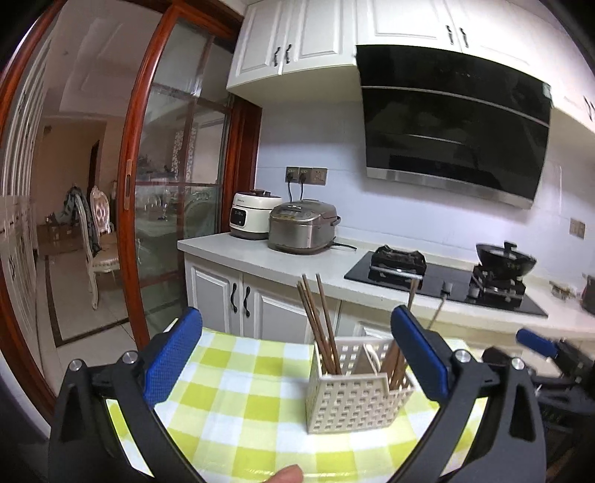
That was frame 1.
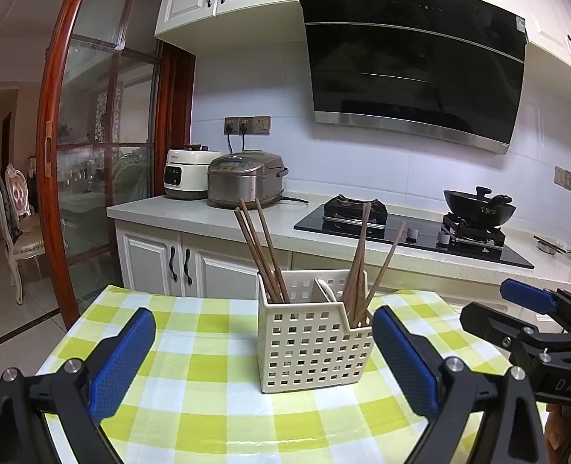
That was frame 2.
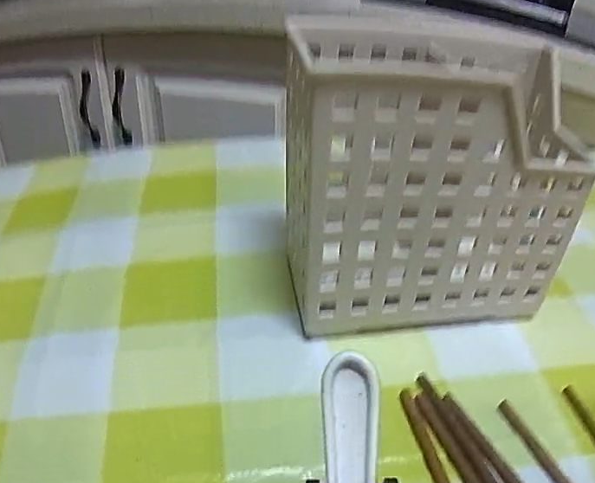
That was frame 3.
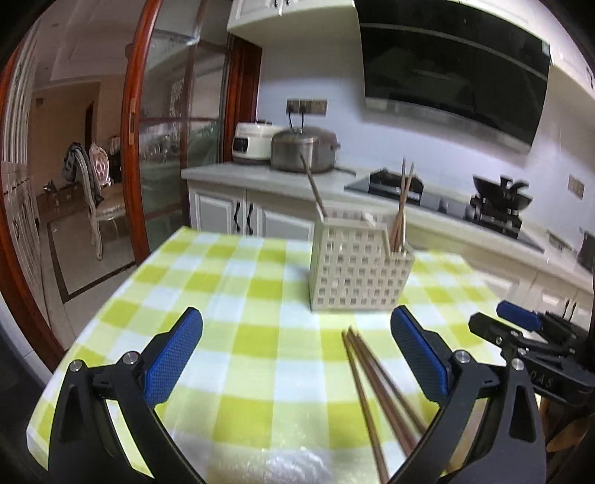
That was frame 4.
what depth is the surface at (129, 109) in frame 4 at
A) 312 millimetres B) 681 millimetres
B)
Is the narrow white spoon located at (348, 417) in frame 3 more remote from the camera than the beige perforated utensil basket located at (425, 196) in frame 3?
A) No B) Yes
A)
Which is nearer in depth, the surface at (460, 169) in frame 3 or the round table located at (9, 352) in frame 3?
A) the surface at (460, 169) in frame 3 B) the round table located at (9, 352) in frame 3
A)
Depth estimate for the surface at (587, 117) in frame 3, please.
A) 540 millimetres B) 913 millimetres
A)
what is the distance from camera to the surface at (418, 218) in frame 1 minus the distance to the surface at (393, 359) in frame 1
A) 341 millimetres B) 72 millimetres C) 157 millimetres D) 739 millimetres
D)
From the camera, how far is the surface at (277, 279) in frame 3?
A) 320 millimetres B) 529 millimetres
A)
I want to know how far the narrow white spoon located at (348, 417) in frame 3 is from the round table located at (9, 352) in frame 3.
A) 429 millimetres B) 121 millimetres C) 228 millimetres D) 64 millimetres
C)
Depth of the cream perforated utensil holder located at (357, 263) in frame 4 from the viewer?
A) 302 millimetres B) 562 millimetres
A)
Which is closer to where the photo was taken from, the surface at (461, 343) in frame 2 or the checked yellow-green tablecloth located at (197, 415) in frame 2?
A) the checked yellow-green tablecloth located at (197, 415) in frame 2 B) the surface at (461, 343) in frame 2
A)
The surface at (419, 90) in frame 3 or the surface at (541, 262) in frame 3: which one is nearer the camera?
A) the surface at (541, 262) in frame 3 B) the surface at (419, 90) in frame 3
B)
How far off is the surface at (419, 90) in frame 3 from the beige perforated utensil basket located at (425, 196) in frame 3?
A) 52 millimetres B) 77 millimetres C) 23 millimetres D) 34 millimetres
A)
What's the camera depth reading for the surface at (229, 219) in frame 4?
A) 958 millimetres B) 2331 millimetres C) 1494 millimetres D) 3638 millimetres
A)
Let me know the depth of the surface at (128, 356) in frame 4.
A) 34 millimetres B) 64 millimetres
B)
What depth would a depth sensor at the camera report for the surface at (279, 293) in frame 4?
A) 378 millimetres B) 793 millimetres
A)
